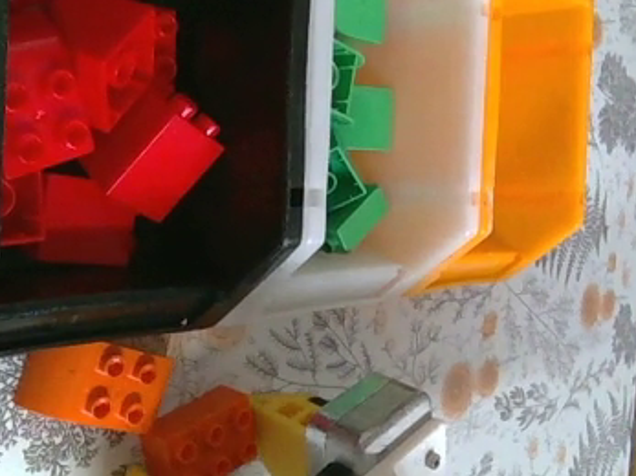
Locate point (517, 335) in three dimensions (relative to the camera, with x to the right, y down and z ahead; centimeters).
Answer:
(15.1, 7.4, 55.8)

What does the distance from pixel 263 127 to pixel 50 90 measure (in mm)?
76

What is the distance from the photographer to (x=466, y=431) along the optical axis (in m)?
0.513

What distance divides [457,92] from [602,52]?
35.5 cm

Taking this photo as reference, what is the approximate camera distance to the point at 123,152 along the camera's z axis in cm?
24.2

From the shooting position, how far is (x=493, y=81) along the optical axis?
34.3cm

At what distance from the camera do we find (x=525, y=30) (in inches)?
17.04

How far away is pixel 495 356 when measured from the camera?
534 mm

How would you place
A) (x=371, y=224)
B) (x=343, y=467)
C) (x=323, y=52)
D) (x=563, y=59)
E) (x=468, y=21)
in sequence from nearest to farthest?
1. (x=343, y=467)
2. (x=323, y=52)
3. (x=468, y=21)
4. (x=371, y=224)
5. (x=563, y=59)

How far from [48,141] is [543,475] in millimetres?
529

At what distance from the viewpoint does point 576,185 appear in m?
0.431

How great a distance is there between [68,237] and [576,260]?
48.2 cm

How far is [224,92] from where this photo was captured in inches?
10.45

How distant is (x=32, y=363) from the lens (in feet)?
0.864

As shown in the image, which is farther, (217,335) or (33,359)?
(217,335)

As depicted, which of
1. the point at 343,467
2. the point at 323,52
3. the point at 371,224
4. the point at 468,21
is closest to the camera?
the point at 343,467

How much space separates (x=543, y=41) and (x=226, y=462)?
0.298 meters

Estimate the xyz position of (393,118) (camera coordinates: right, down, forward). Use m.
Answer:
(0.037, -0.061, 0.360)

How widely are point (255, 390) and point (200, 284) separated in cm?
10.9

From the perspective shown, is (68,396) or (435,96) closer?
(68,396)

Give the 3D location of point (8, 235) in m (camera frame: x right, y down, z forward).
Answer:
(-0.104, -0.001, 0.232)

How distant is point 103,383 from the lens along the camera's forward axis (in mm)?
270
